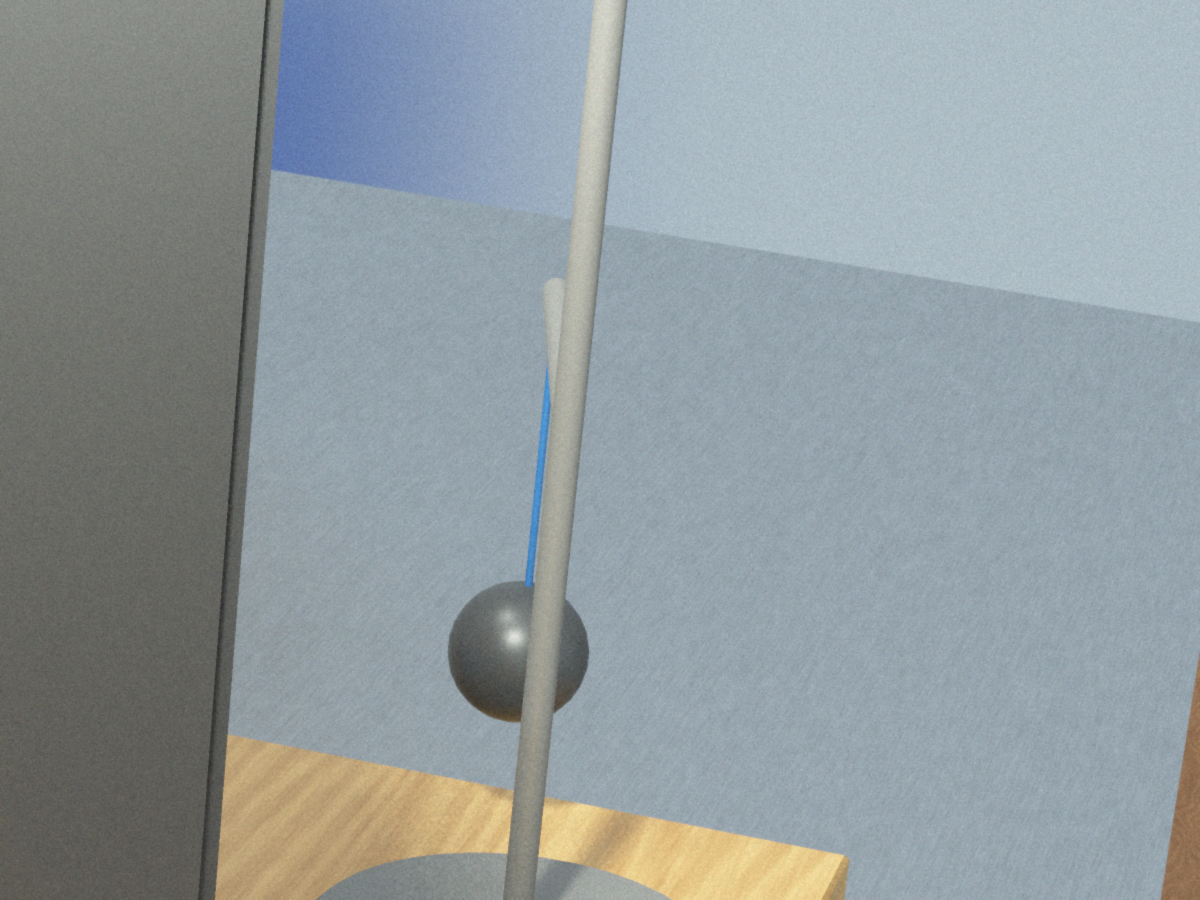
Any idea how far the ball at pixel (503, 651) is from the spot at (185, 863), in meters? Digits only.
0.42
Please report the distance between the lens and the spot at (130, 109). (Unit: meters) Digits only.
0.99
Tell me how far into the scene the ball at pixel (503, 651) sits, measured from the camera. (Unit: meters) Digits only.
1.47
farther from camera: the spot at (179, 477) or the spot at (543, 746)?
spot at (543, 746)
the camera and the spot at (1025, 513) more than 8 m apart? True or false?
false
